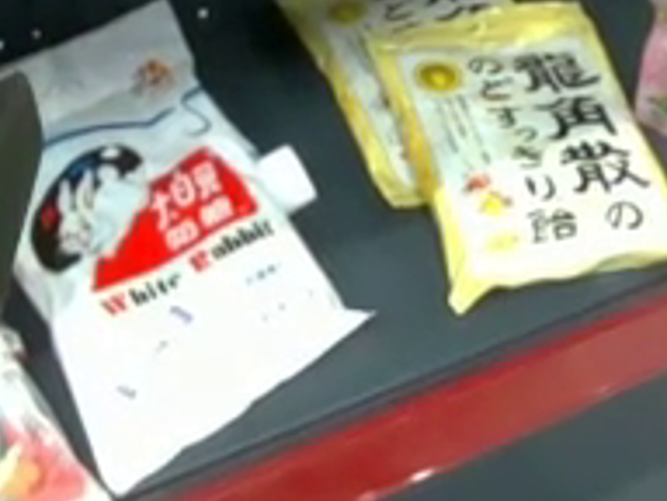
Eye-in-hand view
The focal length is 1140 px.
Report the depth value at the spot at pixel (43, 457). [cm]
49.1 cm
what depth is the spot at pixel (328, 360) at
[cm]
52.8 cm
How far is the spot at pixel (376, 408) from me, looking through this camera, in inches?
20.5 in
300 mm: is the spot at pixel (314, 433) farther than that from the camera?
yes
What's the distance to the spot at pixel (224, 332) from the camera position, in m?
0.515 m
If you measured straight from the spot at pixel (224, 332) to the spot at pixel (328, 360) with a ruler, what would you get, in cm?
5.0 cm
